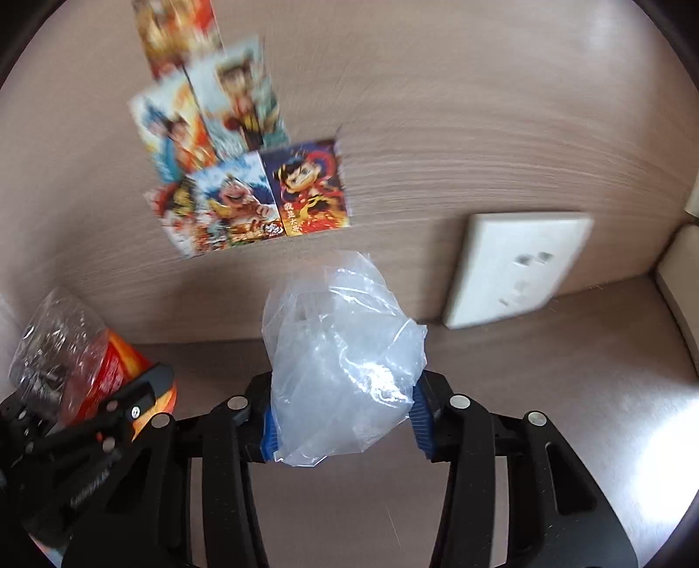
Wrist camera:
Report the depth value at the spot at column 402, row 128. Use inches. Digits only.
3.5
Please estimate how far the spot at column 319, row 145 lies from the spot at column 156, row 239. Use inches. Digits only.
3.9
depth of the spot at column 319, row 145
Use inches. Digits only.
3.6
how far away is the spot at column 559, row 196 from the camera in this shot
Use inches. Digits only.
4.3
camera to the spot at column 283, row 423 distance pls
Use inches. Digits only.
3.3
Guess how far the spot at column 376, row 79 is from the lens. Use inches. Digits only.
2.9
